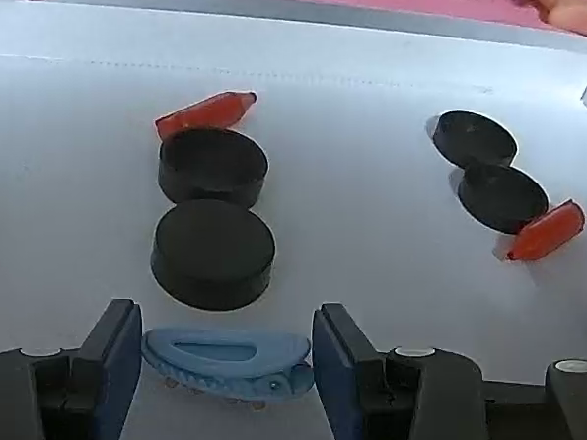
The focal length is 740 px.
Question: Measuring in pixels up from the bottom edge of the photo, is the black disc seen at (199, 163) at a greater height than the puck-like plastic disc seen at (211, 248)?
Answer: yes

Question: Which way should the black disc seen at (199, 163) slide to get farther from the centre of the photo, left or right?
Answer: left

